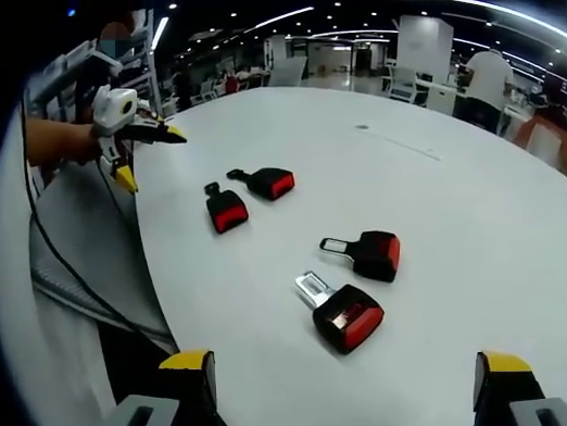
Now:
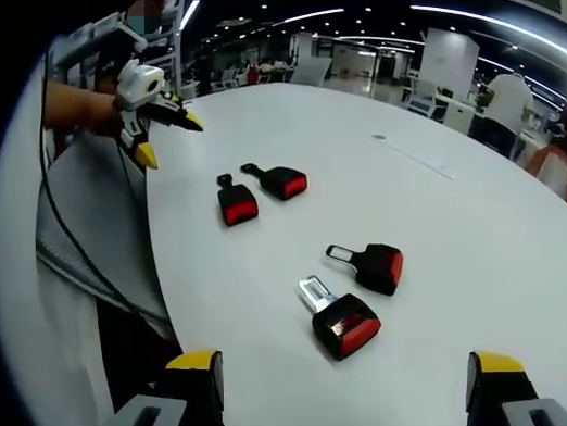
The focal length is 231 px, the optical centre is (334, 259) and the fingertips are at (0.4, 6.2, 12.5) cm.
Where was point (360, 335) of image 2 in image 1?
[363, 326]
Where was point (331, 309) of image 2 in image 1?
[331, 302]
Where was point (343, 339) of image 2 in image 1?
[346, 332]
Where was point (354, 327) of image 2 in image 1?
[356, 318]
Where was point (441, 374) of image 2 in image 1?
[452, 360]
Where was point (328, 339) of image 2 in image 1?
[331, 334]
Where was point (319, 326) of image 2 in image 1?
[320, 321]
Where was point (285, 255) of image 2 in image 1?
[278, 254]
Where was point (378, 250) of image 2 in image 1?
[373, 237]
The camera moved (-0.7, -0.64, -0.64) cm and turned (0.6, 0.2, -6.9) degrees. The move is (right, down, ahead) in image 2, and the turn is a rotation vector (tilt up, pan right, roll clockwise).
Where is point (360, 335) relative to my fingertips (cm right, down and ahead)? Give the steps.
Match in image 1: (363, 326)
Lens distortion: small
Corrected for the turn = (363, 326) rotated by (-0.6, -0.2, 6.9) degrees = (354, 332)
Shift in x = 354 − 360 = -6 px, too small to triangulate
Depth by eye ≈ 19.9 cm
Right of the camera ≈ 2.3 cm
Down from the camera ≈ 6.8 cm
Offset = (right, down, depth) − fingertips = (2.3, 6.8, 19.9) − (0.4, 6.2, 12.5) = (1.9, 0.6, 7.4) cm
Between the fingers? no
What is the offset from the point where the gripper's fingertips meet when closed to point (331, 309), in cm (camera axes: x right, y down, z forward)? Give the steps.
Match in image 1: (331, 302)
Lens distortion: small
Corrected for the turn = (331, 302) rotated by (-0.6, -0.2, 6.9) degrees = (325, 304)
Shift in x = 325 − 331 = -6 px, too small to triangulate
Depth by eye ≈ 21.1 cm
Right of the camera = (x − centre x) × depth ÷ focal length = (331 − 334) × 21.1 ÷ 231 = -0.3 cm
Down from the camera = (y − centre y) × depth ÷ focal length = (309 − 259) × 21.1 ÷ 231 = 4.6 cm
Offset = (right, down, depth) − fingertips = (-0.3, 4.6, 21.1) − (0.4, 6.2, 12.5) = (-0.7, -1.6, 8.6) cm
Between the fingers? no
